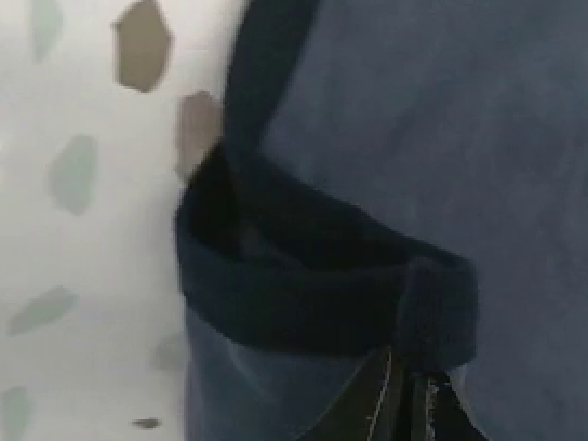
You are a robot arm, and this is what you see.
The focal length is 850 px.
Q: the depth at point (476, 377)? Measure in cm.
A: 21.6 cm
Q: What's the as-the-crow-flies distance from point (171, 94) to point (357, 282)? Measure in cm.
A: 6.5 cm
Q: Where along the depth axis is point (61, 232), counting from the camera? Measure in cm.
A: 19.8 cm
Q: what is distance of point (171, 94) to the camera
Measure in cm.
A: 20.0 cm
Q: What's the camera depth reading for point (357, 282)? Measure in cm.
A: 17.0 cm
Q: the camera and point (254, 405) less than 9 cm apart?
A: nope
